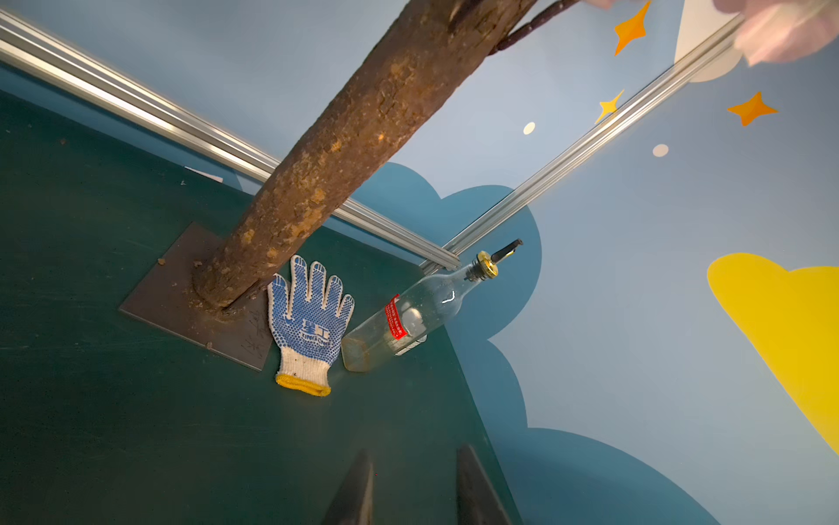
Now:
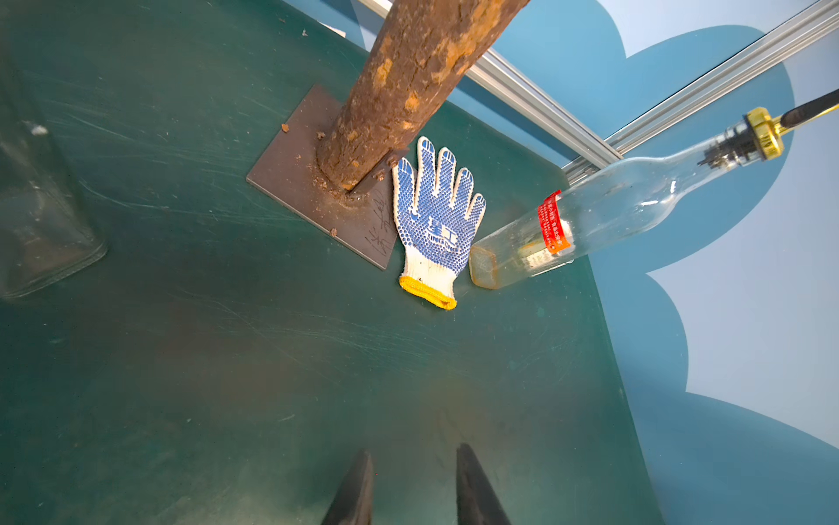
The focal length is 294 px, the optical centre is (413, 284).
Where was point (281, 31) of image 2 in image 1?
[161, 183]
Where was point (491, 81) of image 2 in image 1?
[348, 215]
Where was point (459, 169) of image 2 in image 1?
[329, 277]
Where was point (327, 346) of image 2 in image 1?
[200, 453]
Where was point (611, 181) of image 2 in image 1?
[424, 288]
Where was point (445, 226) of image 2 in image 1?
[317, 325]
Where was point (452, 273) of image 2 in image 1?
[326, 364]
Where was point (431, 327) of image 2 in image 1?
[306, 416]
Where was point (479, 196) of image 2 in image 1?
[348, 296]
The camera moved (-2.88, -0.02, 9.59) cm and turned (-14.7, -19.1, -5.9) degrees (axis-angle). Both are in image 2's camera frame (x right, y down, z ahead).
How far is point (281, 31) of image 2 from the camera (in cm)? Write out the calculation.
Same point in image 1: (161, 183)
Lens distortion: small, but non-square pixels can throw off triangulation
Estimated depth: about 29.8 cm
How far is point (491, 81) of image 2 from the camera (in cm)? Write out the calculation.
Same point in image 1: (348, 215)
Lens distortion: small, but non-square pixels can throw off triangulation
Estimated depth: about 40.1 cm
